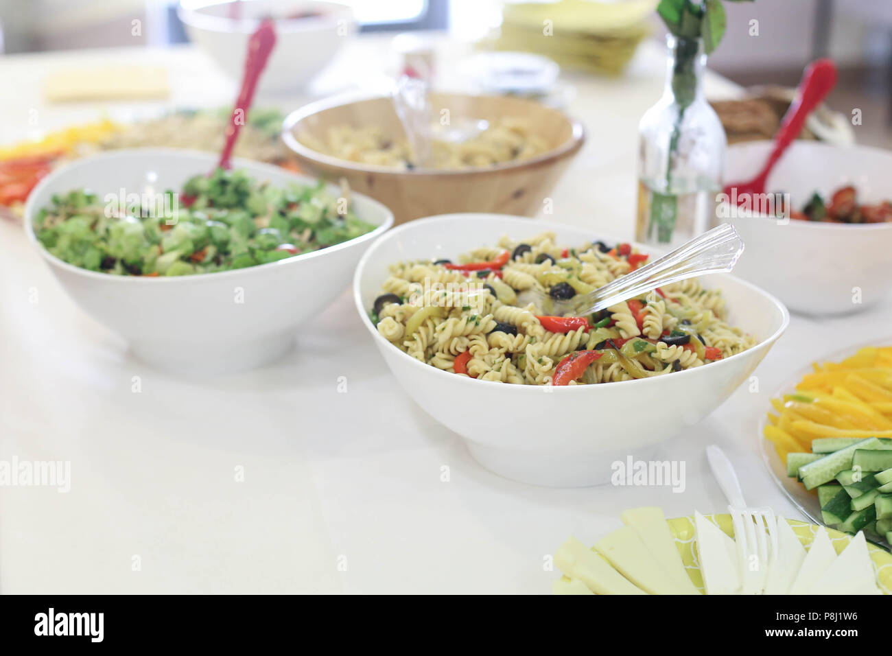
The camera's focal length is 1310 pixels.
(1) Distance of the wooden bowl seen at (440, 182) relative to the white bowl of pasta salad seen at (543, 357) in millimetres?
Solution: Approximately 312 millimeters.
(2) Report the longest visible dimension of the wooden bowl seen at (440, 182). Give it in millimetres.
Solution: Approximately 268 millimeters.
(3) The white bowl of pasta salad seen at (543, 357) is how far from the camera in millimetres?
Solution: It's roughly 942 millimeters from the lens.
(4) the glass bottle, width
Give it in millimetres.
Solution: Close to 75 millimeters.
